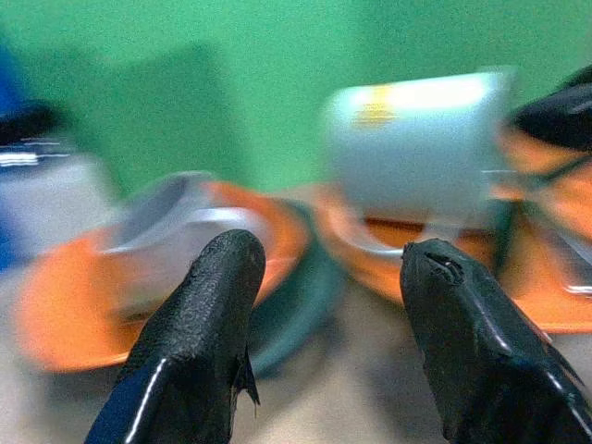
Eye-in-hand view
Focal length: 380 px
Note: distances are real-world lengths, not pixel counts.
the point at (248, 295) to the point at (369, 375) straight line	17 cm
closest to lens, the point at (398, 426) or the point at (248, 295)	The point at (248, 295)
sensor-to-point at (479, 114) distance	17 cm
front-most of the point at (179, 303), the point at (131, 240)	The point at (179, 303)
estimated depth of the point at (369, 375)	22 cm
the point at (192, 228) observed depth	23 cm
